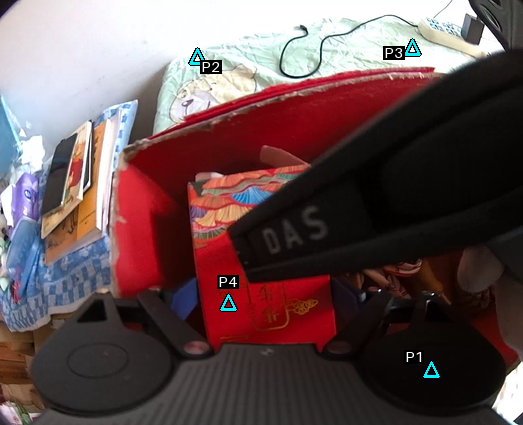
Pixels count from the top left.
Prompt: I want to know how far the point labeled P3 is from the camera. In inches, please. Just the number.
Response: 12.8

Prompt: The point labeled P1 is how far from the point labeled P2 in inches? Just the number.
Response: 21.9

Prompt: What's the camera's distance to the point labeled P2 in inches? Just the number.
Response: 16.1

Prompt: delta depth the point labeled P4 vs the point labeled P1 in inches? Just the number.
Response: 3.4

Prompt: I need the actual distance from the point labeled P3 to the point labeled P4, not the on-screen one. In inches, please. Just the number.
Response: 20.7

